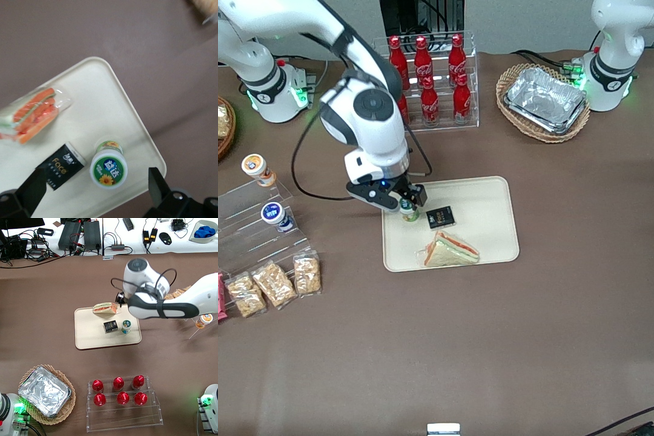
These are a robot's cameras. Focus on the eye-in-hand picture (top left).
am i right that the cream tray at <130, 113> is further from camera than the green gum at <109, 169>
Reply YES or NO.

YES

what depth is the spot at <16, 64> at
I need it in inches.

around 12.9 inches

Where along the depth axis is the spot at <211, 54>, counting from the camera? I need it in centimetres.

around 31.7 centimetres

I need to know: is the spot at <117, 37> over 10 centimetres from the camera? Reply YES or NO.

YES

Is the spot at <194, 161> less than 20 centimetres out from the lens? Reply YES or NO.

NO

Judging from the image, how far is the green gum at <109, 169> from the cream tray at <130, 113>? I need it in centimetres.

around 11.7 centimetres

